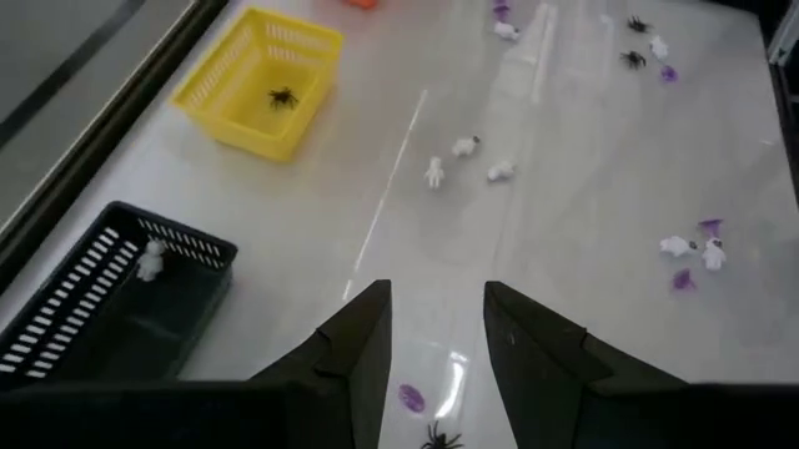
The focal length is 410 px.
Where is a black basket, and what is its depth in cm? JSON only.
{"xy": [106, 326], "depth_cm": 32.5}
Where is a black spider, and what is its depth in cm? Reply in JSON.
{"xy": [637, 61], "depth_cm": 53.0}
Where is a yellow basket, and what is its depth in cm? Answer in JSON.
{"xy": [276, 54], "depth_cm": 46.0}
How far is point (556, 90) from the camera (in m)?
0.49
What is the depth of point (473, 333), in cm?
35.4
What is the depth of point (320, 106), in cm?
44.9
